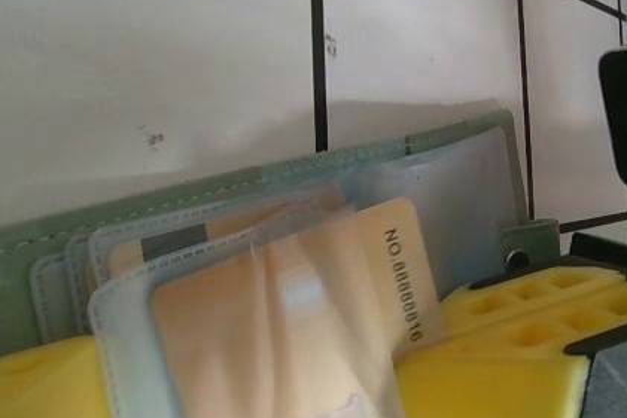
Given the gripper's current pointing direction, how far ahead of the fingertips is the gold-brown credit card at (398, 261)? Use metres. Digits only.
0.037
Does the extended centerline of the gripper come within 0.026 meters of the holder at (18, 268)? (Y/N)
N
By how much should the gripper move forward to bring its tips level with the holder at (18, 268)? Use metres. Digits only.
0.006
